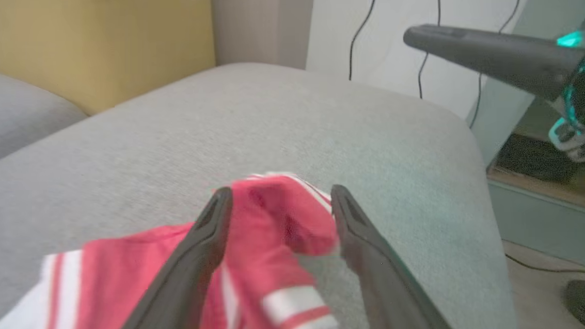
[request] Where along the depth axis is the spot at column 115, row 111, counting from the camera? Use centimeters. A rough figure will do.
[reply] 33 cm
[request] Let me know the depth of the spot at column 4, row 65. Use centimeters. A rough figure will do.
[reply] 48 cm
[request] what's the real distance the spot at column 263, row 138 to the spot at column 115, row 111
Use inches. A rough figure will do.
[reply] 8 in
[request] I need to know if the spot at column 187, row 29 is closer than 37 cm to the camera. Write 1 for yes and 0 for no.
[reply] 0
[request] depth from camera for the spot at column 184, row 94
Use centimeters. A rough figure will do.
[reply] 39 cm
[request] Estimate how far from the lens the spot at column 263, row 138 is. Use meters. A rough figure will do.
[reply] 0.29 m
